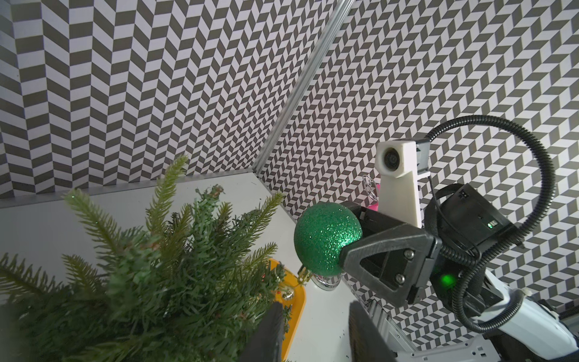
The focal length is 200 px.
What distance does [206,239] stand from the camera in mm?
141

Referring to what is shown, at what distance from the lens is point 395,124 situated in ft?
2.047

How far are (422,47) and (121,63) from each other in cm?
68.9

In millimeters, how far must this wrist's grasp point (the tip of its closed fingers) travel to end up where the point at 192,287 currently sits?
91

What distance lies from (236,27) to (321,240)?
0.502 metres

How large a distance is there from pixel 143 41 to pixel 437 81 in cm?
67.3

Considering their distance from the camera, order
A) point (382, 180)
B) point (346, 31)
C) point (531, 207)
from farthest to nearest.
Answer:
1. point (346, 31)
2. point (531, 207)
3. point (382, 180)

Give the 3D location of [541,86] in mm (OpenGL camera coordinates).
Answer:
(531, 224, -452)

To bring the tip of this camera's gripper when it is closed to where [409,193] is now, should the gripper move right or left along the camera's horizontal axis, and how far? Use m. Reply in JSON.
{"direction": "right", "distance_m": 0.103}

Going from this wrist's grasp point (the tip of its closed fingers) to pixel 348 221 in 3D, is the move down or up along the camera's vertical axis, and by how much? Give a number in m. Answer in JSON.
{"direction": "up", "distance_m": 0.028}

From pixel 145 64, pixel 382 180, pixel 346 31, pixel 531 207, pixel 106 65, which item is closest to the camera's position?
pixel 382 180

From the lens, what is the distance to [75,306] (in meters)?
0.115

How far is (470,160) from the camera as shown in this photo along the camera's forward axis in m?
0.551

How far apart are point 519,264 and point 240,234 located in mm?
752

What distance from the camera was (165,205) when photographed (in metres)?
0.162

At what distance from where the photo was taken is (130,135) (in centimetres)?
44.4

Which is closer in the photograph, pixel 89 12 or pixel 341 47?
pixel 89 12

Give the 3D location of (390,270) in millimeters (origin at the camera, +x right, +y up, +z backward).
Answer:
(74, -63, -174)

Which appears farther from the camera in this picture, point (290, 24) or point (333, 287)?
point (333, 287)

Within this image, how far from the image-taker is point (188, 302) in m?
0.139

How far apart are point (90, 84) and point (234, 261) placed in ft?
1.379

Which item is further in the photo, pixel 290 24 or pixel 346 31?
pixel 346 31

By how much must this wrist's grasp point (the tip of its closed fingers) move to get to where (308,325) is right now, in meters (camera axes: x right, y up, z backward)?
(0.013, -0.304, -0.478)

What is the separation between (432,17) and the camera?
20.69 inches

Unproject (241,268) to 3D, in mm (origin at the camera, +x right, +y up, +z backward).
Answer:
(-50, -59, -163)

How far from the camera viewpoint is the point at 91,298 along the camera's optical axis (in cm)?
12.2

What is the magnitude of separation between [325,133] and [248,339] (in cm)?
69.2
